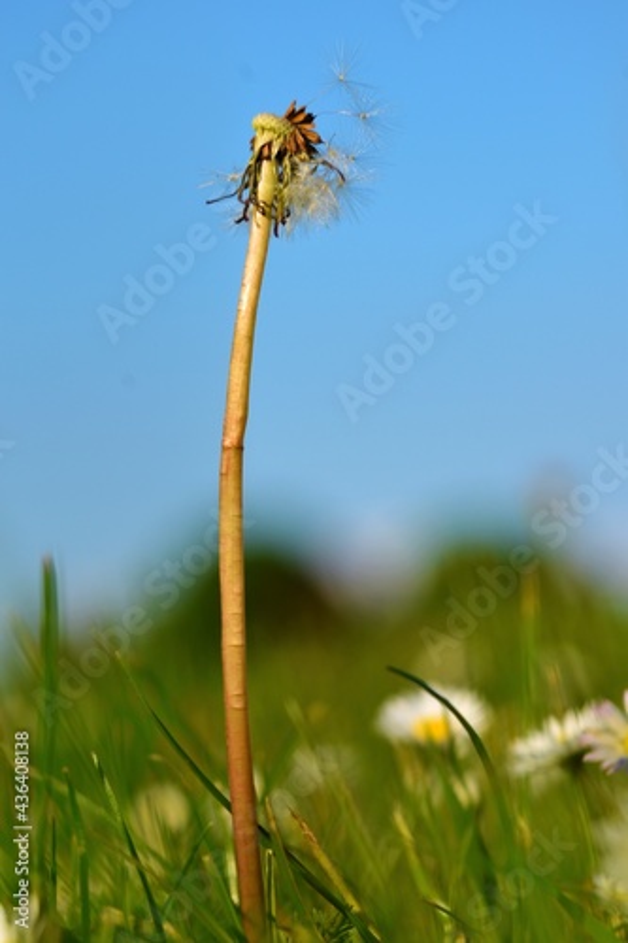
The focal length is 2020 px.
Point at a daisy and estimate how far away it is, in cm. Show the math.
Location: (430, 717)
Opposite edges: (376, 721), (489, 713)
Apparent span = sqrt((489 - 376)**2 + (721 - 713)**2) = 113 px
Actual span ~ 2.2 cm
Distance = focal length * actual span / apparent span = 2020 * 2.2 / 113 = 39.3 cm
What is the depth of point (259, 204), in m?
0.241
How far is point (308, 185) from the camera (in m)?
0.245
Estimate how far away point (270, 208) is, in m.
0.241
